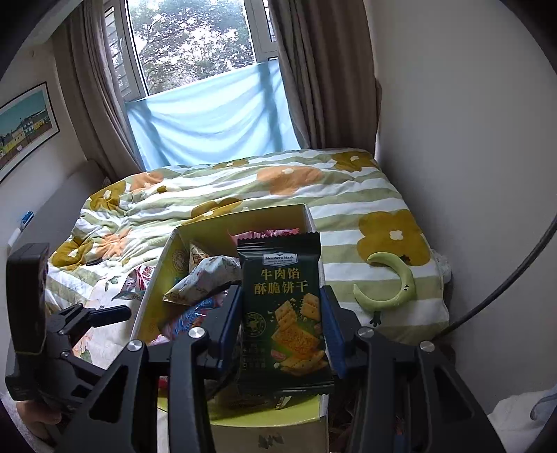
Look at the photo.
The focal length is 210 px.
[request] Which of the pale blue cloth at (212, 129) and the surface at (268, 168) is the camera farther from?
[reply] the pale blue cloth at (212, 129)
[request] what is distance between the surface at (230, 170) and the pale blue cloth at (212, 129)
A rough figure will do.
[reply] approx. 552 mm
[request] Find the depth of the bed at (244, 195). A rough figure will do.
[reply] approx. 938 mm
[request] Find the distance between the dark green cracker packet at (283, 307) and the camera. A rough figure will do.
[reply] approx. 115 mm
[request] Which is the more distant of the surface at (237, 76) and the striped quilt at (348, 208)?
[reply] the surface at (237, 76)
